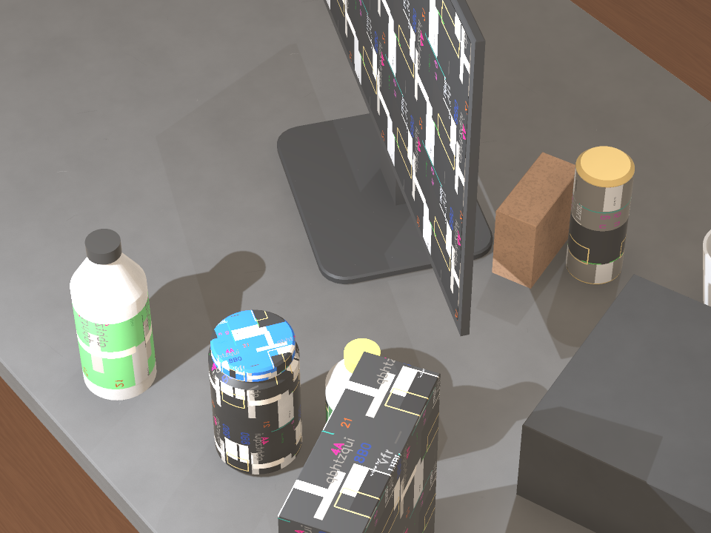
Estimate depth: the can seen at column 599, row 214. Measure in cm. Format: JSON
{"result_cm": 183}

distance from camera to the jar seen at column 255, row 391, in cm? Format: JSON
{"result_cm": 166}

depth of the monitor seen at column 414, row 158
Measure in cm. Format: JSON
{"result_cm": 179}

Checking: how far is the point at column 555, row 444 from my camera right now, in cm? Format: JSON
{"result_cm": 165}

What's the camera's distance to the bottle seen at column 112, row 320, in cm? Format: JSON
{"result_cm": 173}

